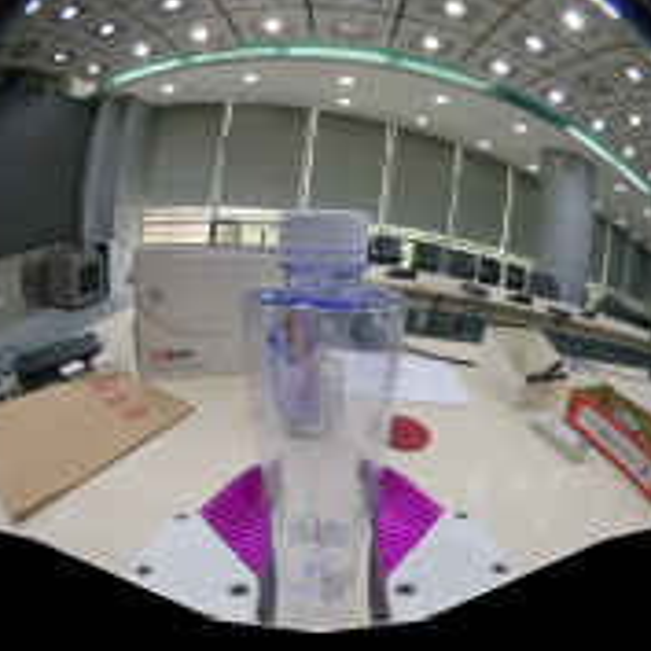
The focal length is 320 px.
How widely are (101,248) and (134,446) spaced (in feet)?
13.87

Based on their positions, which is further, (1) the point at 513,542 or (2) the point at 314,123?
(2) the point at 314,123

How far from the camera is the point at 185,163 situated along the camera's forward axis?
442.2 cm

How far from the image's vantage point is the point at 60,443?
289 mm

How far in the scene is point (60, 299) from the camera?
286.8 cm

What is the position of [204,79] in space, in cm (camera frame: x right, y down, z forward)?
(-162.4, -338.8, 311.6)

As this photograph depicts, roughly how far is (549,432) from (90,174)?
491.9 centimetres

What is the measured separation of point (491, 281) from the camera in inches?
220.28

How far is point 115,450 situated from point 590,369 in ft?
4.27

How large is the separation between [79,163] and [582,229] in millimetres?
7150

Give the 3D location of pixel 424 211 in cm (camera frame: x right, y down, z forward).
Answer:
(177.4, -205.7, 532.5)

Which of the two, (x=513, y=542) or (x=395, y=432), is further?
(x=395, y=432)

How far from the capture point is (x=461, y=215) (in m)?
5.43

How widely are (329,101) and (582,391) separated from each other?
200.39 inches

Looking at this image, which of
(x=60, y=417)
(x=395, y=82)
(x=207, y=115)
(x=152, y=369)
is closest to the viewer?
(x=60, y=417)

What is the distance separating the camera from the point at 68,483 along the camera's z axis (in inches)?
9.25

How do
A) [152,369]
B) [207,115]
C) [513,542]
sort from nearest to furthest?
[513,542] → [152,369] → [207,115]

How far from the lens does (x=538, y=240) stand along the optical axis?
4.02 meters

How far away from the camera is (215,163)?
4.52 metres

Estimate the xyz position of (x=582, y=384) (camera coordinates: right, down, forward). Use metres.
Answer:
(0.770, 0.163, 0.709)

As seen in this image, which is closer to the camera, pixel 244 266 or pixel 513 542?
pixel 513 542

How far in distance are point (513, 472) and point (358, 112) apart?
18.048 ft

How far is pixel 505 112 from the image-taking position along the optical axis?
9.653ft
